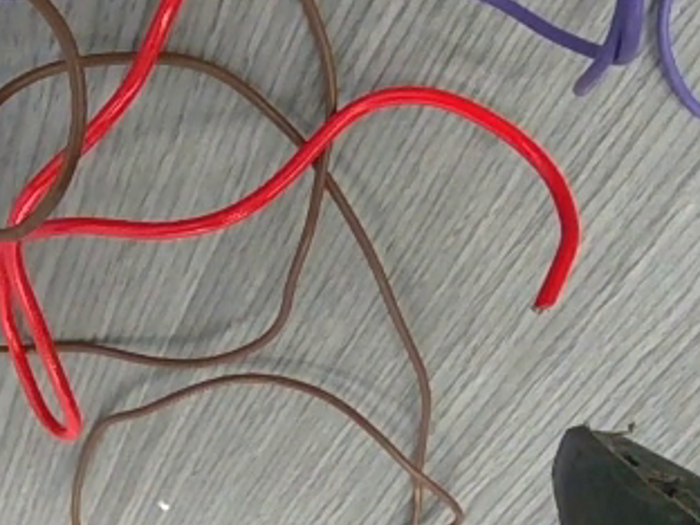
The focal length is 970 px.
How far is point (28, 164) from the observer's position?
16.6 cm

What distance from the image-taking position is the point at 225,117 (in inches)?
6.36

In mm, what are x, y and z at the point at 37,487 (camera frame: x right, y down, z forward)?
(-72, 52, 217)

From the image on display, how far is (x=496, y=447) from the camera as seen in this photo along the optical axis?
0.213 meters

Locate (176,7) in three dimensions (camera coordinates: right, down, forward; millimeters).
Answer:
(-26, -38, 145)

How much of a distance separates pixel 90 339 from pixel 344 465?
6.4cm

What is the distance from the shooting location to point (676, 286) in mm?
186

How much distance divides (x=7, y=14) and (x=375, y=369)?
97mm

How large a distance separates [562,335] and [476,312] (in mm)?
19

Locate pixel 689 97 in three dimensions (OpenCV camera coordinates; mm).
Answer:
(54, -26, 160)

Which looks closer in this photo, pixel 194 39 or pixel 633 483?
pixel 633 483

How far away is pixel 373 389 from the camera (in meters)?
0.201

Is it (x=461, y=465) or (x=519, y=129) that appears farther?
(x=461, y=465)

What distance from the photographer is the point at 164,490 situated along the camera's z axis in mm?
219

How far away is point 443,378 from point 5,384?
0.091m

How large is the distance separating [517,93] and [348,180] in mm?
32

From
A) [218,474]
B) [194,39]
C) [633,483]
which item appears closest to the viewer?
[633,483]

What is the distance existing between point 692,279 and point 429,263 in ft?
0.163

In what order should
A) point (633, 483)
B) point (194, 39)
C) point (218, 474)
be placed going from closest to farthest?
point (633, 483)
point (194, 39)
point (218, 474)

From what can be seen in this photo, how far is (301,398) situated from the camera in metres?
0.202

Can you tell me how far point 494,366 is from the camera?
0.198 m

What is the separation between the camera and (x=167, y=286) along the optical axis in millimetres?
182
